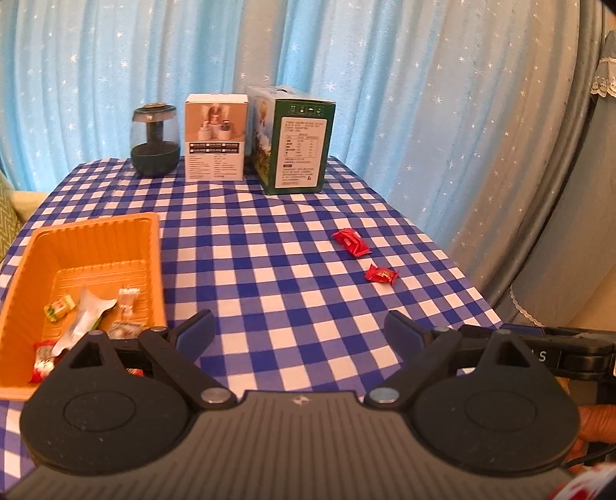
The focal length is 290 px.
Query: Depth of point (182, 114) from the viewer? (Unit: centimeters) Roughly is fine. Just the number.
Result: 78
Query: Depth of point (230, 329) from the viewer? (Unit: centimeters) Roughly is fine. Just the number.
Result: 32
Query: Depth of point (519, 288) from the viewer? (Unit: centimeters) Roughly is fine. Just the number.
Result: 104
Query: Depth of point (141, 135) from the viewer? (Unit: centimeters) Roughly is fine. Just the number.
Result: 57
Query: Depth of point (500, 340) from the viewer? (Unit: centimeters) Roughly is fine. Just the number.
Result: 7
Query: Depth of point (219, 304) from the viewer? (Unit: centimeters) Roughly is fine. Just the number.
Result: 35
